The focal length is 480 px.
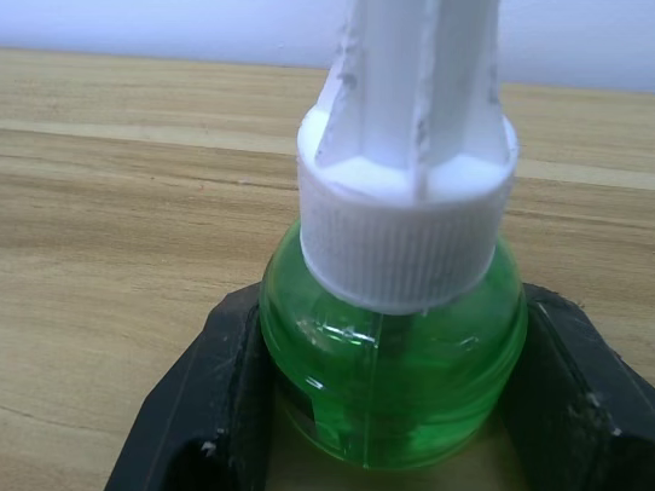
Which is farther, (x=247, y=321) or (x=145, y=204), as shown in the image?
(x=145, y=204)

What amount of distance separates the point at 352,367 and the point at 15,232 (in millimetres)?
110

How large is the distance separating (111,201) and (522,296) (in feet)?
0.376

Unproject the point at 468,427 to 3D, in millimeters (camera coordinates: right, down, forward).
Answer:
(22, 28, 72)

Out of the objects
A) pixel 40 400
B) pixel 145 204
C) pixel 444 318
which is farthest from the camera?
pixel 145 204

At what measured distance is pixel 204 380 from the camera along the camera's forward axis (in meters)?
0.063

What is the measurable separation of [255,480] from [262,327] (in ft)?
0.073

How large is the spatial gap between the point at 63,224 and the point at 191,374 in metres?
0.088

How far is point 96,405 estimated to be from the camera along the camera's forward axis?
0.090 m

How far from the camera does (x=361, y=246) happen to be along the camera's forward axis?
0.181 ft

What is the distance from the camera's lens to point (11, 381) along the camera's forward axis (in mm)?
95

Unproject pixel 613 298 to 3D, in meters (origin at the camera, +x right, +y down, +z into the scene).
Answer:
(0.064, 0.012, 0.103)

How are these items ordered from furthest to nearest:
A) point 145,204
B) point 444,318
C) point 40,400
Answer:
point 145,204 > point 40,400 > point 444,318

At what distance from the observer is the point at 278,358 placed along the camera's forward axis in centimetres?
7.1

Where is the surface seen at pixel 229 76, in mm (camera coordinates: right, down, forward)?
(-42, -71, 203)

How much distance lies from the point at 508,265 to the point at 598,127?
0.115m

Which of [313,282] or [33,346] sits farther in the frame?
[33,346]

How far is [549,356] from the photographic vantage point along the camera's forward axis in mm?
66

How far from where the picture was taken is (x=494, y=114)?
0.055 meters

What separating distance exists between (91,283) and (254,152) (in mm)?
63

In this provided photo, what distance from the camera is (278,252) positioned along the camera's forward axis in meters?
0.074

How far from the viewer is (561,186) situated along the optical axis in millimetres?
133

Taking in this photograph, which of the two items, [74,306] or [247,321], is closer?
[247,321]
